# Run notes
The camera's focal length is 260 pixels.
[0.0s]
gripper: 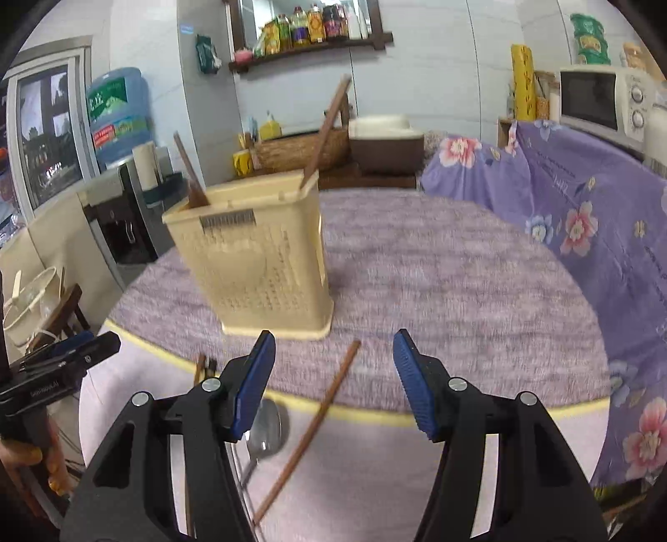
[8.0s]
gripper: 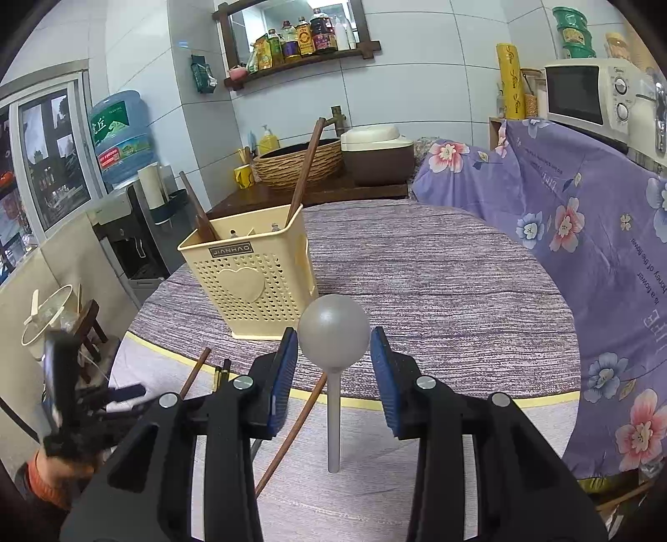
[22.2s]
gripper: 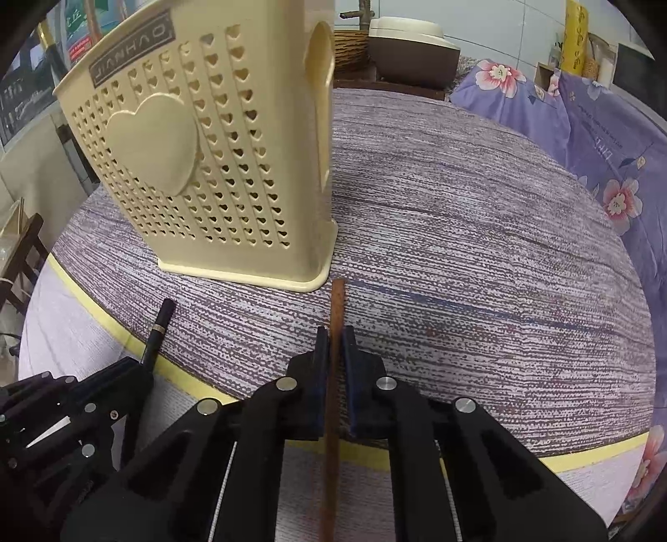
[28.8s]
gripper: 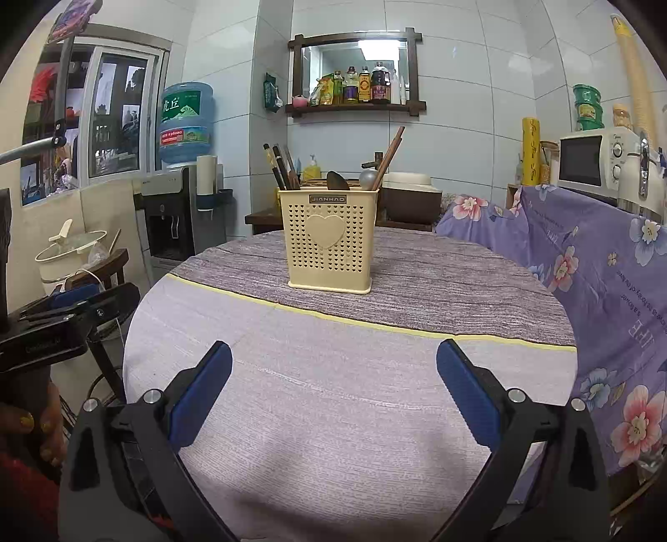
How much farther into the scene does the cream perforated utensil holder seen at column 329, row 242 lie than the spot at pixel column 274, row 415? 7.3 inches
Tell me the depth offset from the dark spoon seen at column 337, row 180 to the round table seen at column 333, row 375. -5.6 inches
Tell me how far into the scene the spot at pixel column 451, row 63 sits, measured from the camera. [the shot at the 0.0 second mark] 31.0 inches
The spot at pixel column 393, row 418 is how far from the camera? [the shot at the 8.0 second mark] 2.8 inches
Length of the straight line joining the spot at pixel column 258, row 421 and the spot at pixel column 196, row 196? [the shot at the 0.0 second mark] 8.8 inches
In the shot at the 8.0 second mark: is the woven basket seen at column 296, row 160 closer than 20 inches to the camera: no
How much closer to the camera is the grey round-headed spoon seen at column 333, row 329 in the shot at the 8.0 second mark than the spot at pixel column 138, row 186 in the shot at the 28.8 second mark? 31.2 inches
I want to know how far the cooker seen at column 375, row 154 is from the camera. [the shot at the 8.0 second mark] 27.8 inches
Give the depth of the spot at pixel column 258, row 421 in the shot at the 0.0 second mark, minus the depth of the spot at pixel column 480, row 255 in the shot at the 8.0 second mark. -8.3 inches
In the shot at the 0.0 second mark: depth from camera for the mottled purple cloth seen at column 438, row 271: 12.9 inches
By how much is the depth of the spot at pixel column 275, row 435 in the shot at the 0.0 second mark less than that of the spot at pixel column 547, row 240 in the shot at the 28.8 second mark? 21.8 inches
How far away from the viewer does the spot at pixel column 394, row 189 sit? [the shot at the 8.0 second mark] 30.6 inches
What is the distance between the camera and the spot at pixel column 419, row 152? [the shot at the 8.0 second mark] 32.4 inches
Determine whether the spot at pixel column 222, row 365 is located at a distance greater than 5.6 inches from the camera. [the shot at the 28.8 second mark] no
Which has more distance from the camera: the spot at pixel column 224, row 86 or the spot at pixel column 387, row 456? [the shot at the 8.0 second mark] the spot at pixel column 224, row 86
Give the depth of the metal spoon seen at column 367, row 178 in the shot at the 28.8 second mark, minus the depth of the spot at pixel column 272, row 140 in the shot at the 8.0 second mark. -30.1 inches
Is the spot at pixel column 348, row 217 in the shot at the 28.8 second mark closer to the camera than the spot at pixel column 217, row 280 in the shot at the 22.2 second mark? no
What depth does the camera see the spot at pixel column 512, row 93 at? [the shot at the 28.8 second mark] 36.3 inches
